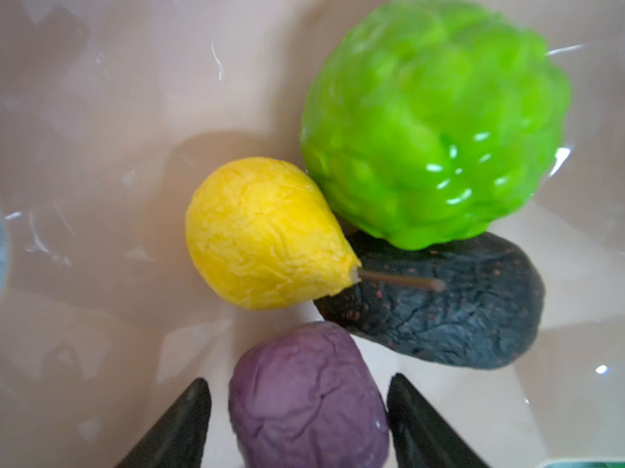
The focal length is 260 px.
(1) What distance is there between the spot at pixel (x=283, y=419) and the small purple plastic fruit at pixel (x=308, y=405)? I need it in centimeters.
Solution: 0.8 centimeters
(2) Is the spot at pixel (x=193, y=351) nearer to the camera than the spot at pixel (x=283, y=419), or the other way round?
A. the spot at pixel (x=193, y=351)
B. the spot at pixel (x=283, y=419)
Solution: B.
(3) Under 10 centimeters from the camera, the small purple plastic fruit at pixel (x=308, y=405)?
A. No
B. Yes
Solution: B.
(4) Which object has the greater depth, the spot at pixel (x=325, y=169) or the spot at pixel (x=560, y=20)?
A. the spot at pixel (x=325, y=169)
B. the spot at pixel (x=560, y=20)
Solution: B.
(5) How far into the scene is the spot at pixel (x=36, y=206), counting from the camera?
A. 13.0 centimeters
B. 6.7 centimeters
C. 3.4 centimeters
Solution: B.
